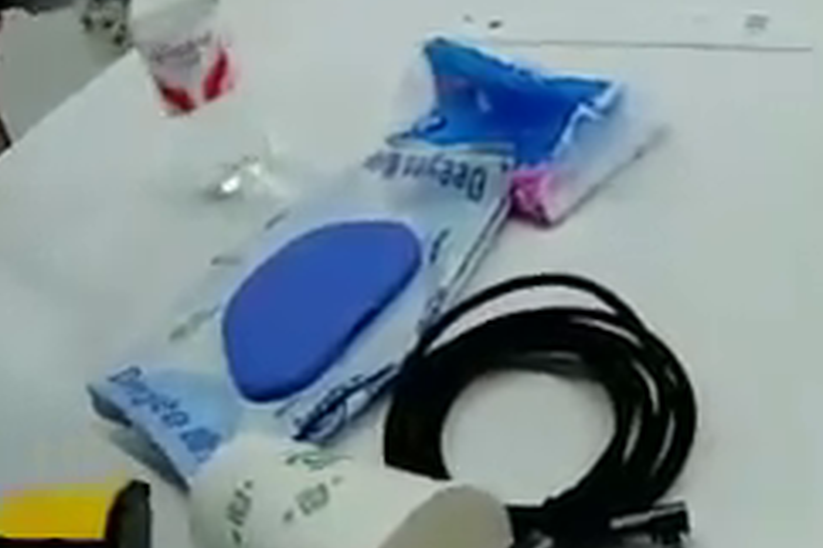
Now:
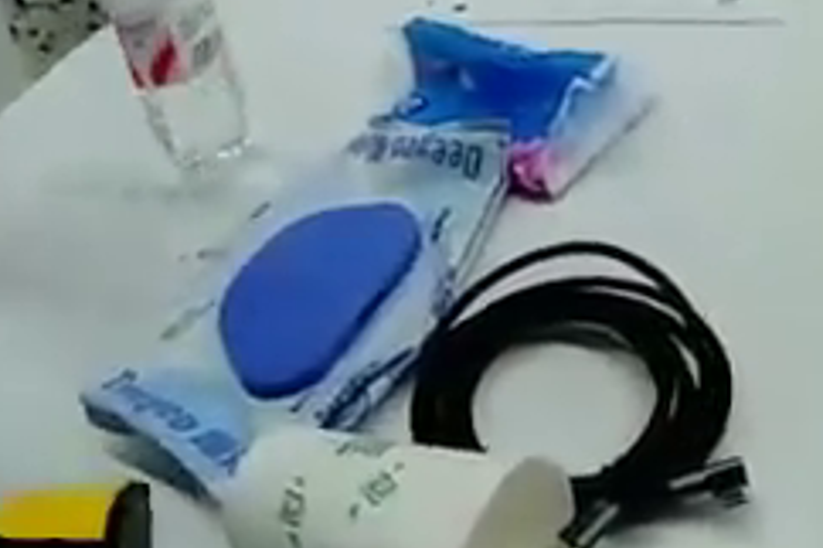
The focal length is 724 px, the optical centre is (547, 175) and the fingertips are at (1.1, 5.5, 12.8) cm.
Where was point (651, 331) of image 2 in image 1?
[617, 363]
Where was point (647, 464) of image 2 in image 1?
[594, 499]
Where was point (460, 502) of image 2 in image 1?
[383, 522]
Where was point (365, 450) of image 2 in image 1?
[312, 462]
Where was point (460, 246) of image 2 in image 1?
[454, 267]
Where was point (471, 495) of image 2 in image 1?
[390, 517]
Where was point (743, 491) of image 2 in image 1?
[682, 538]
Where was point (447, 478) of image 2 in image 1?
[382, 497]
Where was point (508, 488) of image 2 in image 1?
[424, 515]
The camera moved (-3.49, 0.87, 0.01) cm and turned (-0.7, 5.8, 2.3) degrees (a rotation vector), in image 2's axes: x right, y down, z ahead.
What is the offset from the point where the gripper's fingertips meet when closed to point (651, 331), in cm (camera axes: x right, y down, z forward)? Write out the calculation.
Match in image 1: (617, 363)
Lens distortion: small
Without the rotation = (617, 363) rotated by (0.7, -5.8, -2.3) degrees = (551, 351)
Disparity in x = 551 - 651 = -100 px
Pixels from centre = 551 - 547 = 4 px
Depth = (focal length * move right - pixels from centre * move ahead) / disparity = (724 * (-3.49) - 4 * 0.01) / (-100) = (-2526.76 - 0.04) / (-100) = -2526.8 / (-100) = 25.3 cm
Right of the camera: about 3.7 cm
Down from the camera: about 5.6 cm
From the fingertips = (right, down, depth) - fingertips = (3.7, 5.6, 25.3) - (1.1, 5.5, 12.8) = (2.6, 0.1, 12.5) cm
Between the fingers? no
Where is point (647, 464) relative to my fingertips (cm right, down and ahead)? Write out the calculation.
Match in image 1: (594, 499)
Lens distortion: large, but it has little effect on this depth
Without the rotation = (594, 499) rotated by (0.7, -5.8, -2.3) degrees = (533, 487)
Disparity in x = 533 - 647 = -114 px
Pixels from centre = 533 - 547 = -14 px
Depth = (focal length * move right - pixels from centre * move ahead) / disparity = (724 * (-3.49) - (-14) * 0.01) / (-114) = (-2526.76 - (-0.14)) / (-114) = -2526.62 / (-114) = 22.2 cm
Right of the camera: about 3.3 cm
Down from the camera: about 9.5 cm
From the fingertips = (right, down, depth) - fingertips = (3.3, 9.5, 22.2) - (1.1, 5.5, 12.8) = (2.2, 4.0, 9.4) cm
Between the fingers? no
